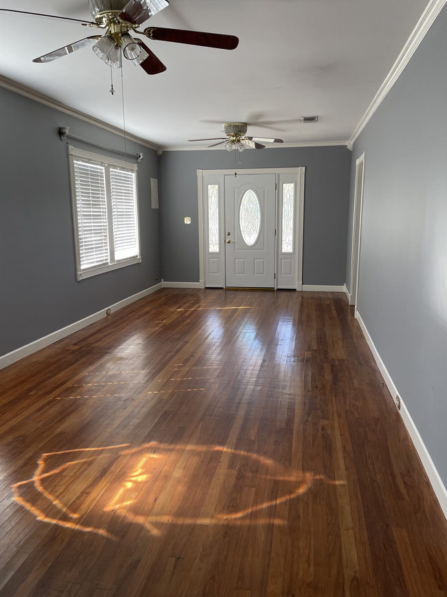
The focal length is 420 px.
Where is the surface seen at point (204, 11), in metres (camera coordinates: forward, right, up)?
(2.66, -0.12, 1.79)

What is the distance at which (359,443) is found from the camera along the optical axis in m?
2.73

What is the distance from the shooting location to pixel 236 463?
254cm

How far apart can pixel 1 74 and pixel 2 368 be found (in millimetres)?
2685

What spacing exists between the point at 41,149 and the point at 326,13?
10.7ft

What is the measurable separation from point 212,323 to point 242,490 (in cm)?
353

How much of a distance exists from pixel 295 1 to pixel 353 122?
362cm

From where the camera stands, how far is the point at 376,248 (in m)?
4.40

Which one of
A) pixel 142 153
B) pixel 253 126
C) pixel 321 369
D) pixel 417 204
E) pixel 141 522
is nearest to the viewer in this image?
pixel 141 522

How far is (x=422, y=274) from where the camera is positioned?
8.64 ft

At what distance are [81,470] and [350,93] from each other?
426cm

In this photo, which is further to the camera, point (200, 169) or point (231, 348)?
point (200, 169)

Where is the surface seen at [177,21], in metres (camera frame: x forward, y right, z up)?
(2.81, -0.30, 1.84)

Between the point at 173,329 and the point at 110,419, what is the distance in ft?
8.02

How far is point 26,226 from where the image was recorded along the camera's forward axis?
4.37 m

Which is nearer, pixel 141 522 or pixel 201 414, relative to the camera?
pixel 141 522

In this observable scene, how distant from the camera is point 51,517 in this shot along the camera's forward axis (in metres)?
2.10

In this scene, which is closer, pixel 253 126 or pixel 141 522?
pixel 141 522

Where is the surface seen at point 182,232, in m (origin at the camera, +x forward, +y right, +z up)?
(8.33, -0.80, 1.29)

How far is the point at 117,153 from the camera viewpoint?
6.43 m

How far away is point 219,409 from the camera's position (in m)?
3.25

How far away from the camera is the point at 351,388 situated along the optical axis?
3596mm

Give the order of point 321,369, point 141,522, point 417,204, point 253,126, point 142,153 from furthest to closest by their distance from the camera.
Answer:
point 142,153 > point 253,126 > point 321,369 > point 417,204 > point 141,522
